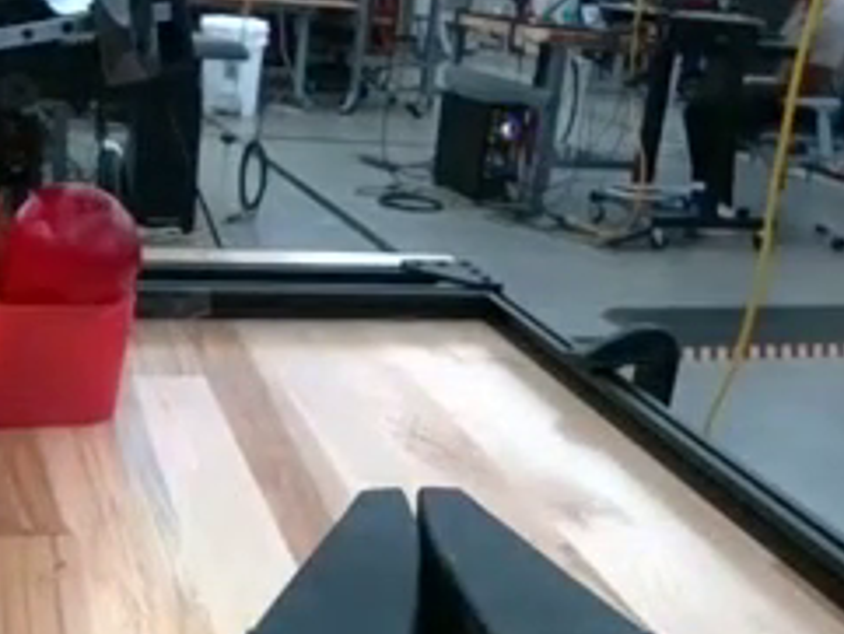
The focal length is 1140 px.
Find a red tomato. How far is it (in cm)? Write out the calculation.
Pixel: (68, 243)
Endpoints: (5, 245), (138, 245)
Span in the image = 138 − 5 = 133 px
True span ≈ 6.5 cm
Distance from the camera = focal length × true span / span in the image = 1140 × 6.5 / 133 = 55.7 cm
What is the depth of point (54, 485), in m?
0.52
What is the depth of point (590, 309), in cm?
385.5
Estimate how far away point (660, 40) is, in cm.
477.3
